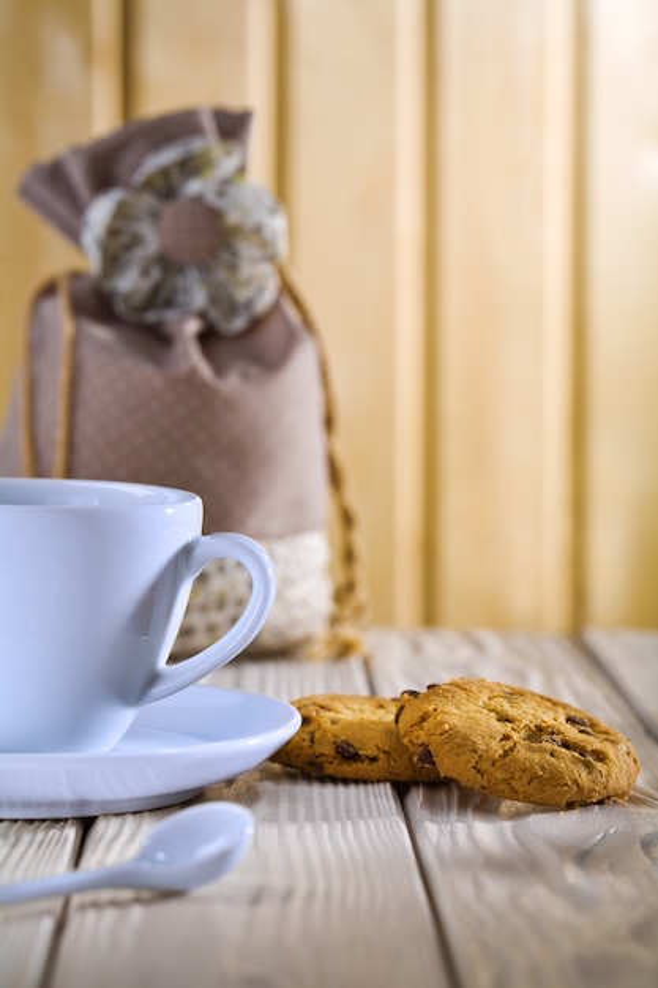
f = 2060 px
What's the biggest dimension of the chocolate chip cookie at pixel (516,742)? Answer in m. About 0.061 metres
Would you mind estimating how wide the fabric flower decoration is? Answer in m. About 0.068 metres
In the real world, how long is the cup handle at pixel (245,619)? Answer in m. About 0.045 metres
